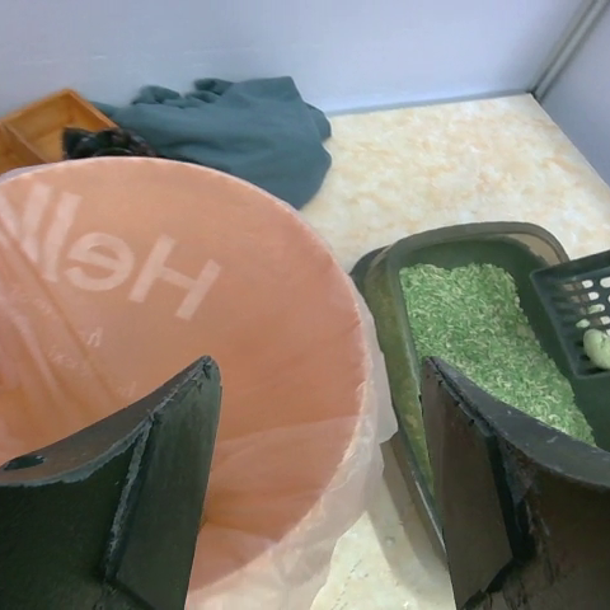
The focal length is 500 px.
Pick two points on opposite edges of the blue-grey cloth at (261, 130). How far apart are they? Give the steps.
Real span ≈ 24.2 cm
Endpoints: (147, 86), (329, 157)
Span in pixels = √((329 - 147)² + (157 - 86)²) = 195 px
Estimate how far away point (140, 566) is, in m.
0.085
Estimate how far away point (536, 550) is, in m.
0.070
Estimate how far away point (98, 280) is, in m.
0.316
